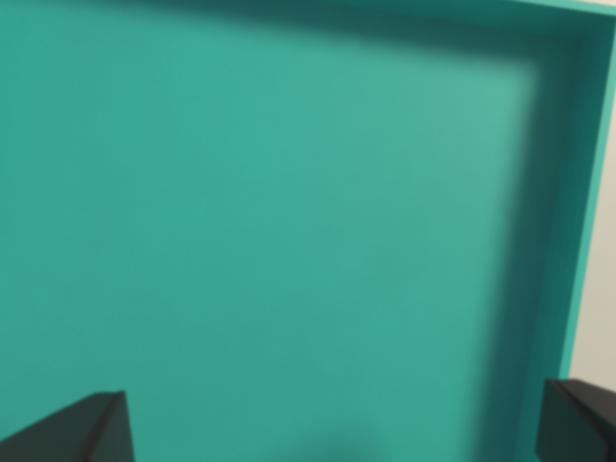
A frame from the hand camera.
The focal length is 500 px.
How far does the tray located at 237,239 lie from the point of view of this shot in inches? 5.5
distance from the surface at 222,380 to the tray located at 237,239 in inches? 1.6
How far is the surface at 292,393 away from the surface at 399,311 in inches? 1.5
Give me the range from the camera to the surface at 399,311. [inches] 5.5
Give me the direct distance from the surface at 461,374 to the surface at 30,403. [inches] 4.8
